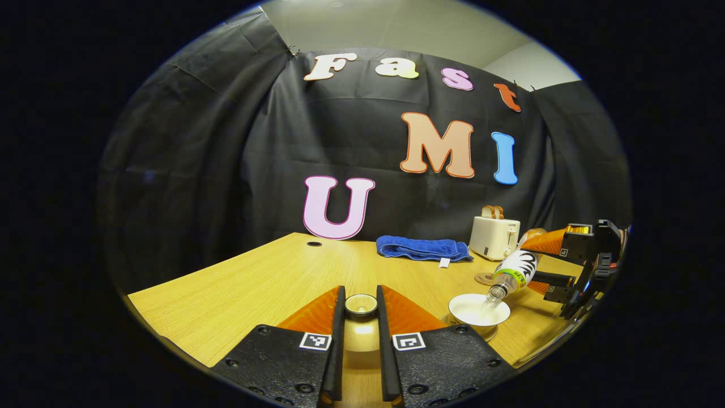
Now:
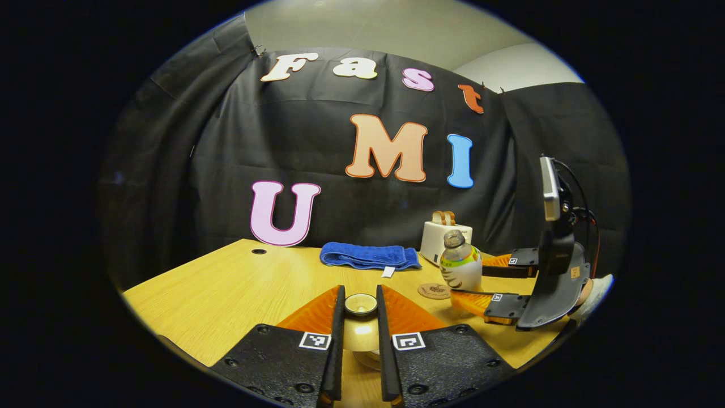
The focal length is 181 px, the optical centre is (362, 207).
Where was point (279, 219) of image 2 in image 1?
[333, 212]
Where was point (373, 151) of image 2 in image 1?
[425, 147]
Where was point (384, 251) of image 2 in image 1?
[437, 244]
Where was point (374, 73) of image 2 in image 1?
[415, 73]
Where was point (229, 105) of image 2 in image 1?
[276, 102]
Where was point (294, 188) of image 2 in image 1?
[349, 183]
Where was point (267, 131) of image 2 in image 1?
[317, 128]
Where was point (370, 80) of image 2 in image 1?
[413, 80]
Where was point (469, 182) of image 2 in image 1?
[514, 179]
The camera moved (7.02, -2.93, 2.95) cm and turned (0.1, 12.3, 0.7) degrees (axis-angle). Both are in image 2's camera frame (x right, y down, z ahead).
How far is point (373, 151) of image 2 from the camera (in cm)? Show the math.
Same point in image 1: (425, 147)
Lens distortion: too large to triangulate
Estimated depth ≈ 80.9 cm
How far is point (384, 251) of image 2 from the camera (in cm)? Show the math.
Same point in image 1: (437, 244)
Lens distortion: too large to triangulate
Estimated depth ≈ 70.2 cm
